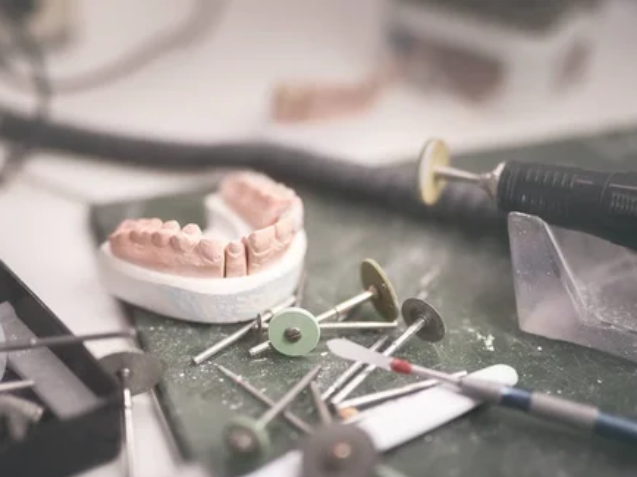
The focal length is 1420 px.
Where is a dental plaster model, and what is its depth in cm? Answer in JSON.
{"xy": [212, 256], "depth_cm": 41.4}
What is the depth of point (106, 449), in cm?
37.6
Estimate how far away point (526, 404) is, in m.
0.382
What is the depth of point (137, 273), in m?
0.426
